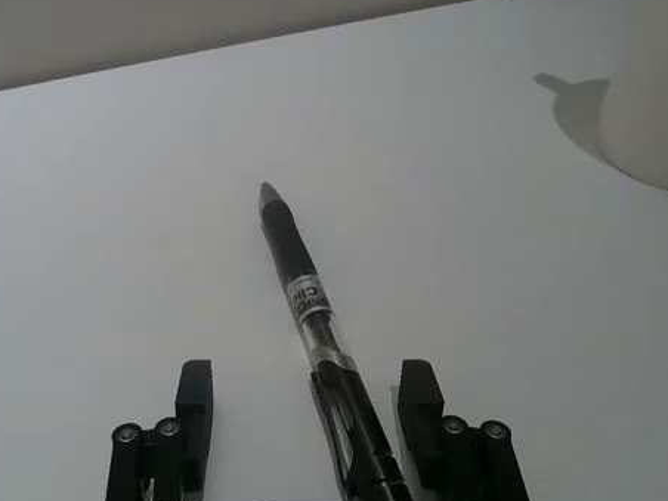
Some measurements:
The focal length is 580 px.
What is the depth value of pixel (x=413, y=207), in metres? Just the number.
0.246
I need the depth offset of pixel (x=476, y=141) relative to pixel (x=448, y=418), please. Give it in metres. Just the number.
0.126
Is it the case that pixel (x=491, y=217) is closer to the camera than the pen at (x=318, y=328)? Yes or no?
no
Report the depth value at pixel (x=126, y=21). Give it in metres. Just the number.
0.303
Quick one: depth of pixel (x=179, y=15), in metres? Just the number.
0.316
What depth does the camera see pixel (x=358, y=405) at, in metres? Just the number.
0.170
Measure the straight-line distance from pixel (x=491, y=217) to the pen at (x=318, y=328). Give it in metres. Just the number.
0.100
